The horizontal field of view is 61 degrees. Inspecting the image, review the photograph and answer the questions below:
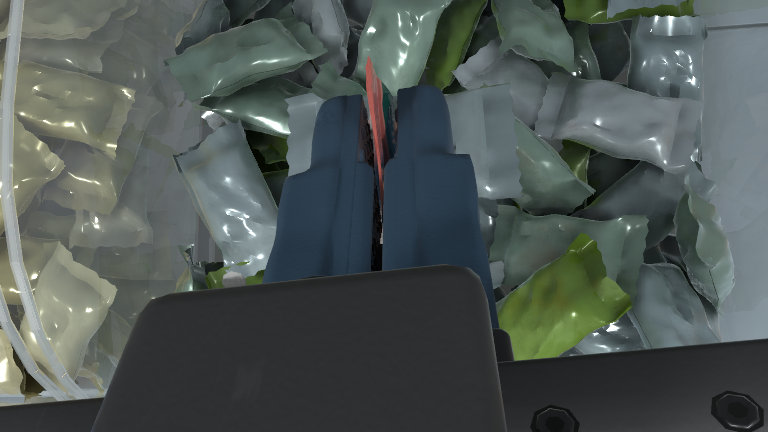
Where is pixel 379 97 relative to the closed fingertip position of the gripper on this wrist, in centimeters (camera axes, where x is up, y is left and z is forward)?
(0.7, 0.2, -1.8)

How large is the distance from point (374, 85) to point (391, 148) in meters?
0.01

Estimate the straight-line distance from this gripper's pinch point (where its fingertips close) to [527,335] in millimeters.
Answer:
113

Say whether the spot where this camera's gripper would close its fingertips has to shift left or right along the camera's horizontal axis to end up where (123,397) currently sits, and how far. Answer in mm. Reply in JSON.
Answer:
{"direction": "left", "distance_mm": 21}

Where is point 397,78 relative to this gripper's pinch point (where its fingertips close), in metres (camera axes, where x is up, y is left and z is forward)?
(0.039, -0.004, 0.112)

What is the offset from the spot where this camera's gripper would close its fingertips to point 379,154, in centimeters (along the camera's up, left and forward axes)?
(-0.6, 0.2, -2.9)

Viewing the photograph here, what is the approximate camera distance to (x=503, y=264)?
10.49 inches

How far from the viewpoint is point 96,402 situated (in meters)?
0.08

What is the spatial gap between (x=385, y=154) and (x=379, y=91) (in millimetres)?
14

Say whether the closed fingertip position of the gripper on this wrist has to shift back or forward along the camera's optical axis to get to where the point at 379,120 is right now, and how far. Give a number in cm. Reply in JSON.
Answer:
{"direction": "back", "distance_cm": 2.0}

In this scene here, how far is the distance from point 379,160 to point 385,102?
0.066ft

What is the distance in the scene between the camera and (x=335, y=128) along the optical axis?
137mm

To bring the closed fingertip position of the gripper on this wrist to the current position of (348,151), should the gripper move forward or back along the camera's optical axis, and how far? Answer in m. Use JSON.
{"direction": "back", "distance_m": 0.026}

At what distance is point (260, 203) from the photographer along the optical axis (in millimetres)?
262

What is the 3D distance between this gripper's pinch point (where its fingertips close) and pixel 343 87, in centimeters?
12.0

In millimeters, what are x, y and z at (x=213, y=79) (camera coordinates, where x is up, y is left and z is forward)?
(55, 68, 262)

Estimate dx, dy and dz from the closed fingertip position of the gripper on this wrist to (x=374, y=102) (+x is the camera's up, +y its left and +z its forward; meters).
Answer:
(0.005, 0.003, -0.026)

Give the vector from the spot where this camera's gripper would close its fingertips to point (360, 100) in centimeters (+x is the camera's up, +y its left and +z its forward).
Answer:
(0.8, 0.6, -1.1)

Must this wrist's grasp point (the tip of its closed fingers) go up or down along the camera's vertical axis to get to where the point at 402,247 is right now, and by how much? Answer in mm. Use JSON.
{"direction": "down", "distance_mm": 23}

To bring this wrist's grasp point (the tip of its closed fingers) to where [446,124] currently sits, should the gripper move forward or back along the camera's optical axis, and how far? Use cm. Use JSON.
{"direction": "back", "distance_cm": 2.3}
